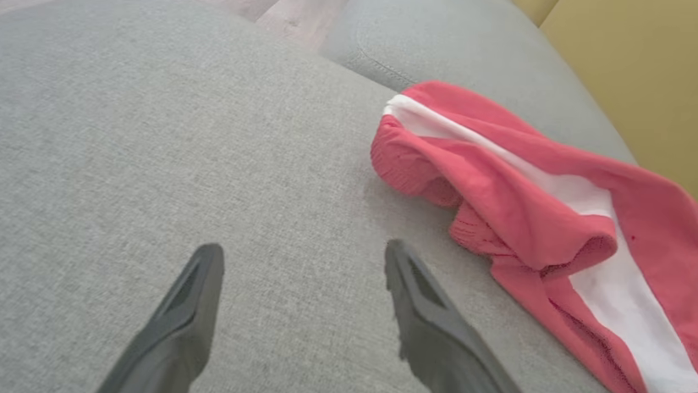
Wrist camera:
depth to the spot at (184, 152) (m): 0.219
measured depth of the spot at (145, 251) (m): 0.168
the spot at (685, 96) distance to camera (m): 0.784
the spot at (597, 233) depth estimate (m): 0.220
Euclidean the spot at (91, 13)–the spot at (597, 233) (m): 0.373
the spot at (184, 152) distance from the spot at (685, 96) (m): 0.898
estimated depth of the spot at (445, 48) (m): 0.664
